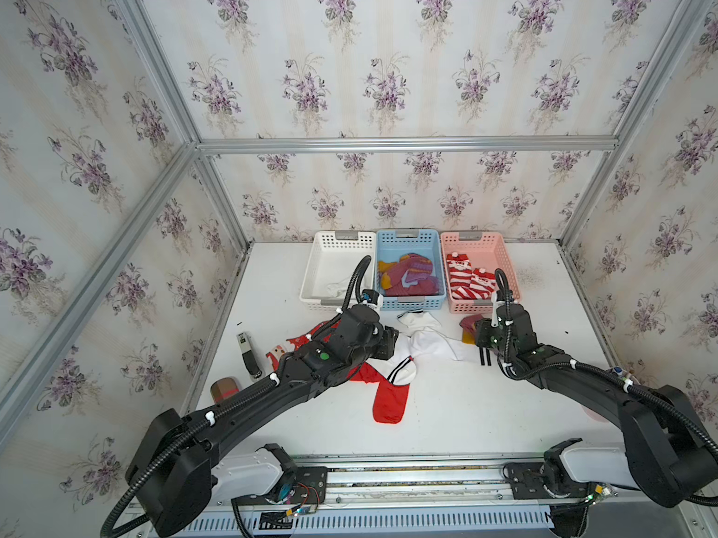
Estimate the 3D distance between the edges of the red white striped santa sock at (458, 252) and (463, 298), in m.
0.199
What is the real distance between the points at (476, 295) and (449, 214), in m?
0.328
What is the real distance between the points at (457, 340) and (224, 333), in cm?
66.9
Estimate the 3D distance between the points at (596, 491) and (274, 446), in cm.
66.2
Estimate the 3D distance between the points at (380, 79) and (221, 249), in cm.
72.8
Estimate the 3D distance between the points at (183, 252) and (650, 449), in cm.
107.2
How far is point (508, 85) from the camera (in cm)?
88.3
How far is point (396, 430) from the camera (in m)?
0.818
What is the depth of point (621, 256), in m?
0.994
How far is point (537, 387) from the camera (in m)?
0.643
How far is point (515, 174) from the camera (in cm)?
107.4
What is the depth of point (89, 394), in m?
0.637
